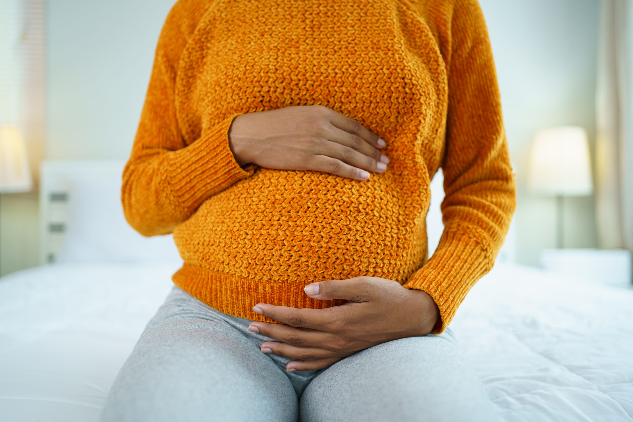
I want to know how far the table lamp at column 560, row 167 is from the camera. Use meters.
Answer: Approx. 1.841 meters
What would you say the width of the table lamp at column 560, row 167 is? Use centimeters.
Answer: Approx. 24.2 centimeters
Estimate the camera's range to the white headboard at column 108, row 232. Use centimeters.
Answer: Approx. 157.5 centimeters
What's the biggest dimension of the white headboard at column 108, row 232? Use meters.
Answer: Approx. 1.615 meters
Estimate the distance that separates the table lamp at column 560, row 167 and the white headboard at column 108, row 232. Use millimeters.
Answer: Approx. 1681 millimeters
